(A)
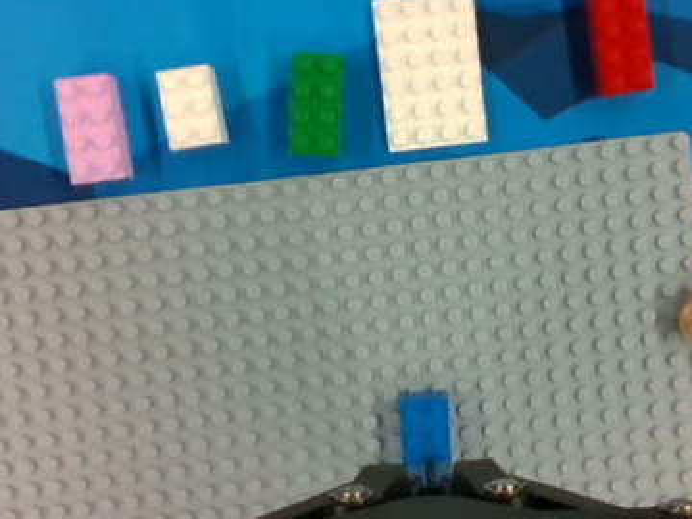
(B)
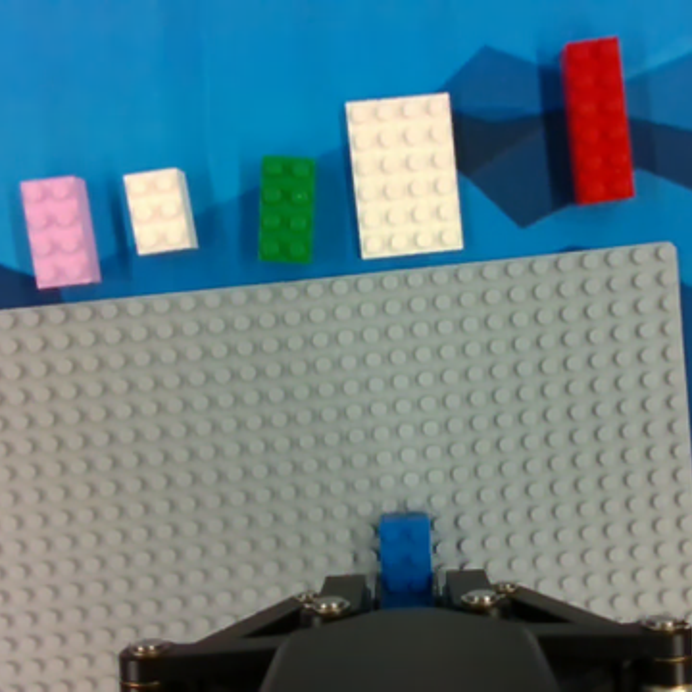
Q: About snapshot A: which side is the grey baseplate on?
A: left
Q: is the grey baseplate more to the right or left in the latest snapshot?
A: left
